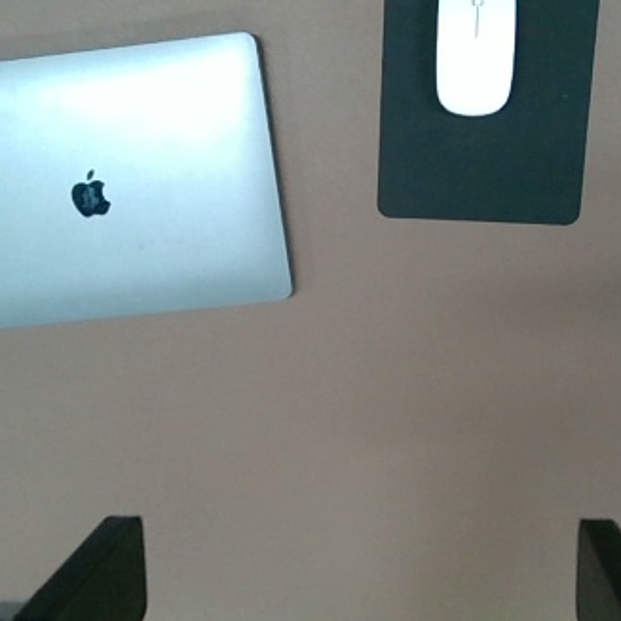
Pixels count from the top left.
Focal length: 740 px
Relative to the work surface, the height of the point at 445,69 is 2.1 centimetres.
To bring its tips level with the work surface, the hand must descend 45.2 centimetres.
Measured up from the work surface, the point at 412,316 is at 0.0 centimetres.
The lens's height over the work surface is 59.7 centimetres.
